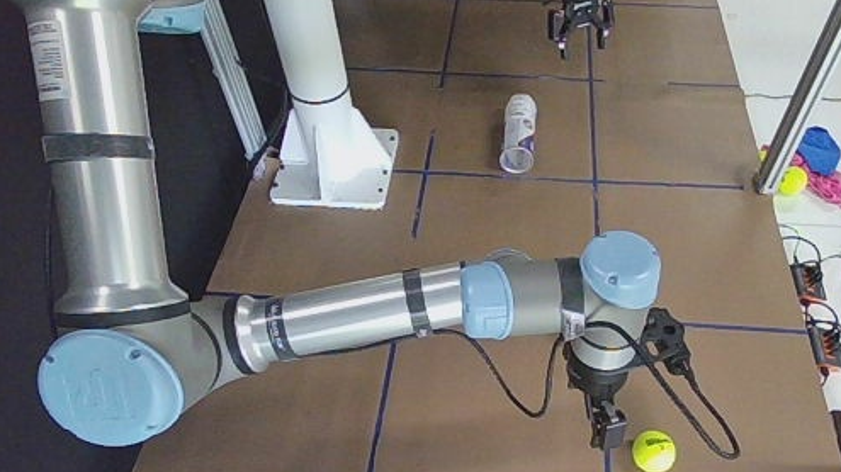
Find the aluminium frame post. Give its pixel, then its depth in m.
(818, 84), 1.200 m
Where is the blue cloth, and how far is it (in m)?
(819, 150), 1.648 m
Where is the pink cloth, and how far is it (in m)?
(836, 185), 1.579 m
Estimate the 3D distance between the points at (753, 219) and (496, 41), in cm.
90.8
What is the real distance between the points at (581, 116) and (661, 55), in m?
0.374
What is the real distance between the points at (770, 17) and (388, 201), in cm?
151.7
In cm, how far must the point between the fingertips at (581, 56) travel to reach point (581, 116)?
24.3
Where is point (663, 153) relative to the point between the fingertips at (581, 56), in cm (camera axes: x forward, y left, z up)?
14.6, -22.1, -17.1
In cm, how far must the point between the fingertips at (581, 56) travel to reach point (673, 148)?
33.1
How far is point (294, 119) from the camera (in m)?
1.376
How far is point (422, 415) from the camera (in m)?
1.114
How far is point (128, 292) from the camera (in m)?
0.573
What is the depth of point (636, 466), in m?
1.058
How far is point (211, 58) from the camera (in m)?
1.249
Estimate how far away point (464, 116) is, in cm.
159.6
